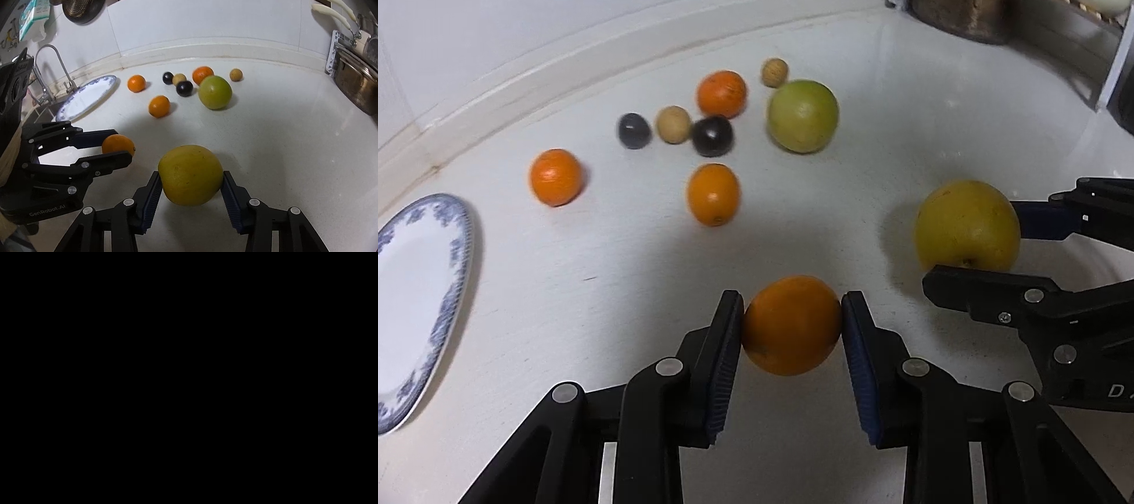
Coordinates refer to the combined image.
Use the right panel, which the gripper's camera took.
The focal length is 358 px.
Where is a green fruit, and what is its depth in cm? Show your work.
Location: (803, 116)
Opposite edges: (798, 154), (806, 79)
Size in the image = √((806 - 798)² + (154 - 79)²) = 75 px
Actual size ≈ 5.1 cm
Depth = focal length × actual size / size in the image = 358 × 5.1 / 75 = 24.3 cm
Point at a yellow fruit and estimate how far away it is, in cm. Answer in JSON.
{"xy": [967, 227], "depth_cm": 13.3}
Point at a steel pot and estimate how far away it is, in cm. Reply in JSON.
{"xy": [963, 1], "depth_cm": 42.9}
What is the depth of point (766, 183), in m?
0.231
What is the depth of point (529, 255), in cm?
18.3
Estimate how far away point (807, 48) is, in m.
0.394
